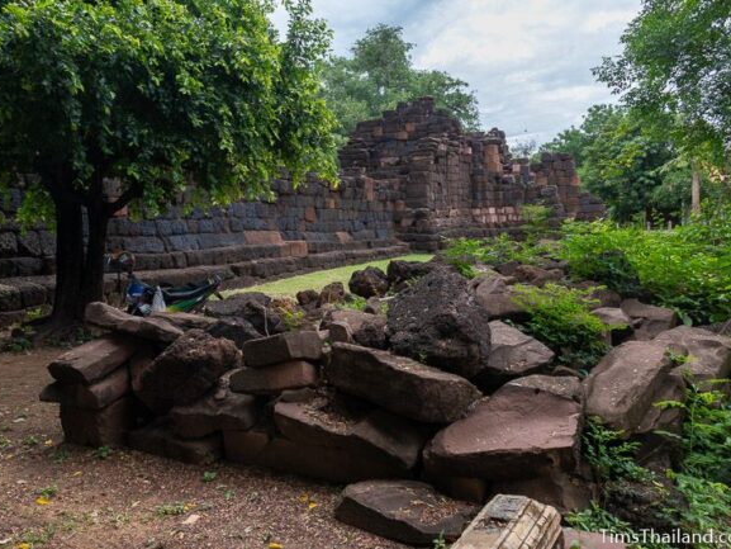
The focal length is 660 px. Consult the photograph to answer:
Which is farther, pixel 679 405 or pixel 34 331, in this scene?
pixel 34 331

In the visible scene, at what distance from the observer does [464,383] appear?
3.57 meters

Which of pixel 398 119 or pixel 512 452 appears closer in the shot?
pixel 512 452

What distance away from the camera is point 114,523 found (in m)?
3.32

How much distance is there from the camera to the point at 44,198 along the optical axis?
8.56m

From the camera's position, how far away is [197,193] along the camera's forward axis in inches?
342

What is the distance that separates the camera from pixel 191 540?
123 inches

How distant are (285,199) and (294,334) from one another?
1118 cm

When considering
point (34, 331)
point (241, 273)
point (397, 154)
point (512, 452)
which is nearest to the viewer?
point (512, 452)

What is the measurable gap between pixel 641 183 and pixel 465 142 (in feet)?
41.2

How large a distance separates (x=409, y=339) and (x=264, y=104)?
16.2ft

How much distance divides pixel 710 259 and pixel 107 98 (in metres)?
6.30

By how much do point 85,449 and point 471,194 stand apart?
69.7 ft

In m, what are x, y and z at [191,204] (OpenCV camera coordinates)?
(-2.47, -0.99, 9.30)

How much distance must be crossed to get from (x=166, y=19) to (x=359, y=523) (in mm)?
6084

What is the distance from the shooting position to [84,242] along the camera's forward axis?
9.40 m

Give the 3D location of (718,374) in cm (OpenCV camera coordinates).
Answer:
(252, 71, 475)

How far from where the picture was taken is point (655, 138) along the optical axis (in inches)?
556

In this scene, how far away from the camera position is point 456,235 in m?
21.4

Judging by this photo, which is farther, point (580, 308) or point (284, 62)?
point (284, 62)

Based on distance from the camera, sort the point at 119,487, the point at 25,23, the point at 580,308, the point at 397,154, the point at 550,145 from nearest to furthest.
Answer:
the point at 119,487 → the point at 580,308 → the point at 25,23 → the point at 397,154 → the point at 550,145

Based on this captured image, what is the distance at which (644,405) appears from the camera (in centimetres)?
384

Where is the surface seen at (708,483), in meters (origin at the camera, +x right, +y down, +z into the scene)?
(1.85, 1.13, 3.59)
